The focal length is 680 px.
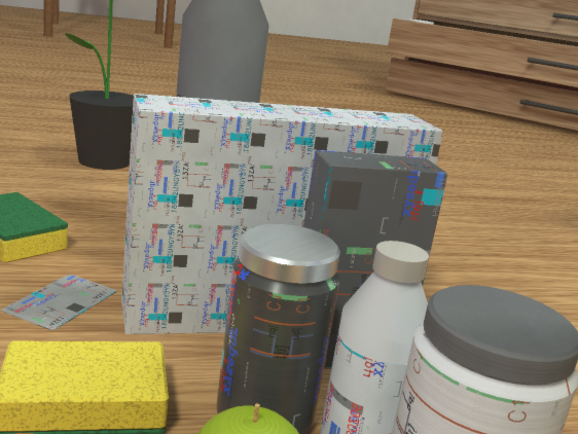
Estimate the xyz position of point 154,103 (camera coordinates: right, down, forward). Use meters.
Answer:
(-0.100, -0.085, 0.502)

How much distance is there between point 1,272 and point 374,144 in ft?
1.16

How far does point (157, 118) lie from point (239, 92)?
8.01 inches

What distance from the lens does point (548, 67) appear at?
63.53 inches

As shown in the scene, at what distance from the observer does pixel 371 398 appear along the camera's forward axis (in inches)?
15.66

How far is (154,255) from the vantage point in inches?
20.42

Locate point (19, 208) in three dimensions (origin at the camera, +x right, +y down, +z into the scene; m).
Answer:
(-0.274, -0.009, 0.677)

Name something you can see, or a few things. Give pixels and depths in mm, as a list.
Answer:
- jar [477, 404]: 300 mm
- sponge [81, 390]: 414 mm
- bottle [372, 363]: 391 mm

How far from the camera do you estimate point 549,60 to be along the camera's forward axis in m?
1.61

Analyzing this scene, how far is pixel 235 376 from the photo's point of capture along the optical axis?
1.400 ft

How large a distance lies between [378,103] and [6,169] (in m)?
1.07

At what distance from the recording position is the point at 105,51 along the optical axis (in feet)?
6.42

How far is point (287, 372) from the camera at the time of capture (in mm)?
415

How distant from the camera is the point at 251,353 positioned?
0.41 m
